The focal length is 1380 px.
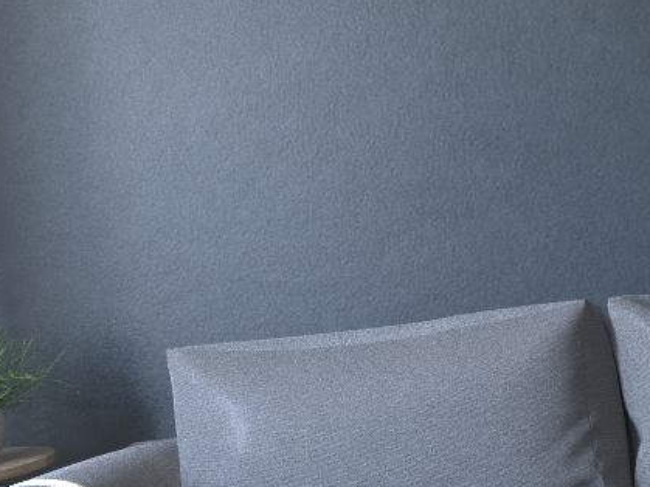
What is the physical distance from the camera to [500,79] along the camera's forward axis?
115 inches

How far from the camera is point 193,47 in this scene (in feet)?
10.2

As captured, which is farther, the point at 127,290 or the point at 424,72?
the point at 127,290

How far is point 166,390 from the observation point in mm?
3153

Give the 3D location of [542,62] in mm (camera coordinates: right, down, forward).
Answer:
(445, -375, 2893)

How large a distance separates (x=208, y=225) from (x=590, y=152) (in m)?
0.85

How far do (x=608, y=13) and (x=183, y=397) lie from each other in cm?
116

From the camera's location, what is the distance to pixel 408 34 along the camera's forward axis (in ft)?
9.75

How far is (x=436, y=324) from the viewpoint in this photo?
270 centimetres

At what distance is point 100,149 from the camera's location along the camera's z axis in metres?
3.19

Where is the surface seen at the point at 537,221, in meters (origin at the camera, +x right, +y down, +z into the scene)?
(0.43, -0.05, 2.91)

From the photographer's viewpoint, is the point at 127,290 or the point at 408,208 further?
the point at 127,290

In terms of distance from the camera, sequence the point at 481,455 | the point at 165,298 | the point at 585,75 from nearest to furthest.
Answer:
the point at 481,455, the point at 585,75, the point at 165,298

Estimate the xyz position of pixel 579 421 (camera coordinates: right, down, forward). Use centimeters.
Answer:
(45, 32, 257)

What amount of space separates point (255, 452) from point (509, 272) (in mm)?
668

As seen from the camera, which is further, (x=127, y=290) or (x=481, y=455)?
(x=127, y=290)

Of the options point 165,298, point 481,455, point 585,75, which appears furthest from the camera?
point 165,298

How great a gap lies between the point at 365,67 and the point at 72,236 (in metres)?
0.81

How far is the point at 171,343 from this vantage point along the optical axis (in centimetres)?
315

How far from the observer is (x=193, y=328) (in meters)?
3.13

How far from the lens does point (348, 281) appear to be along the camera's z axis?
302 cm

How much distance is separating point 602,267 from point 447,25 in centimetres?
59

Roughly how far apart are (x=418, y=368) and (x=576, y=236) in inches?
19.5
